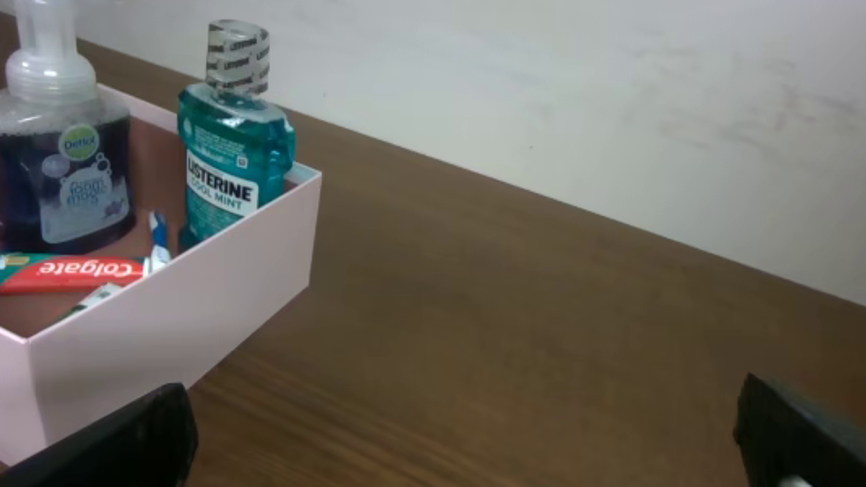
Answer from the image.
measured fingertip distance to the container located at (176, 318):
20.5 cm
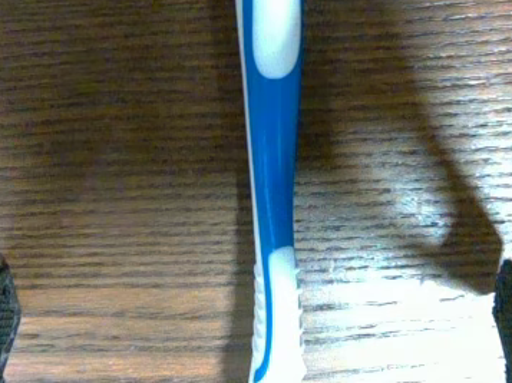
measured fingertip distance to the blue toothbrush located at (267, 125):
4.0 cm
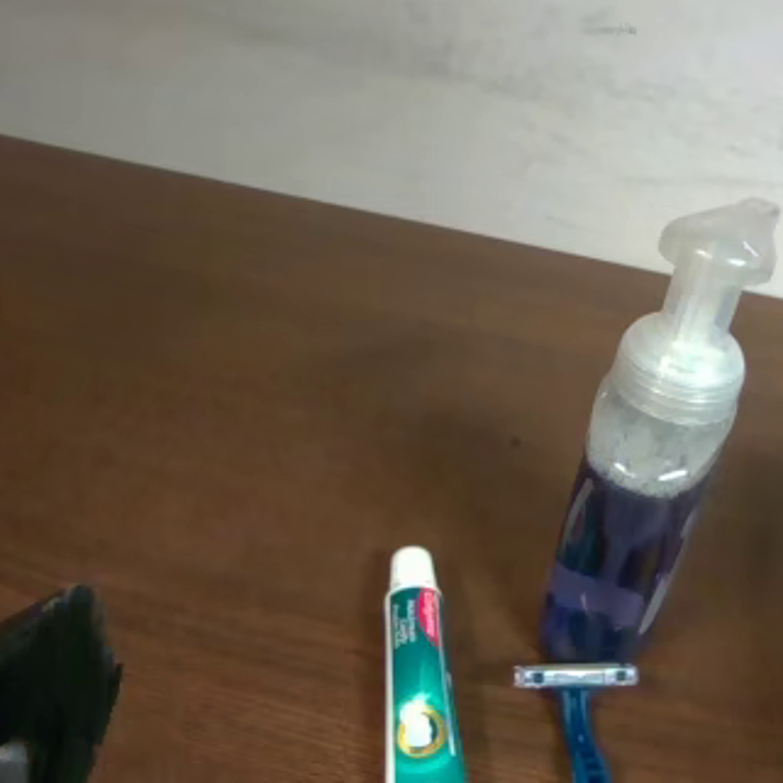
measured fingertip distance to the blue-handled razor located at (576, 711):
21.0 cm
